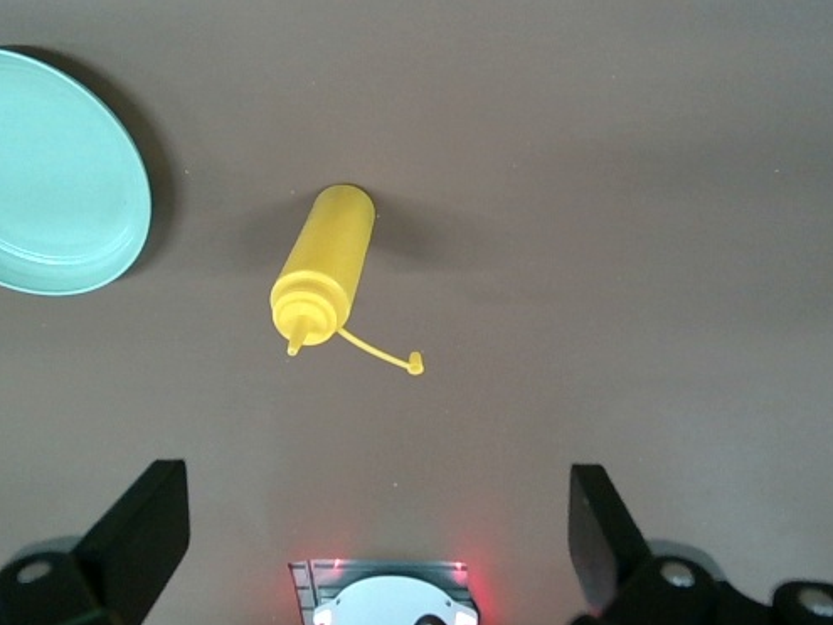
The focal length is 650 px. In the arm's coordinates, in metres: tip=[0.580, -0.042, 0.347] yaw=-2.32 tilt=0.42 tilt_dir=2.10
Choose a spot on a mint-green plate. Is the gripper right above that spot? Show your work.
Mint-green plate: at (14, 170)
Spot straight below the gripper: (464, 103)
Error right in the picture ≈ -0.324 m
Error up in the picture ≈ -0.053 m
Picture right, in the arm's axes = (cos(yaw), sin(yaw)) = (cos(-2.32), sin(-2.32)) = (-0.681, -0.732)
Picture up, in the arm's axes = (-sin(yaw), cos(yaw)) = (0.732, -0.681)
Move = error right * picture right + error up * picture up = -0.324 * (-0.681, -0.732) + (-0.053) * (0.732, -0.681) = (0.182, 0.273) m
Goal = tip + move = (0.580, -0.042) + (0.182, 0.273) = (0.762, 0.231) m
Length of the move = sqrt(0.182^2 + 0.273^2) = 0.328 m
Lined up (within 0.02 m)? 0.328 >= 0.02, so no
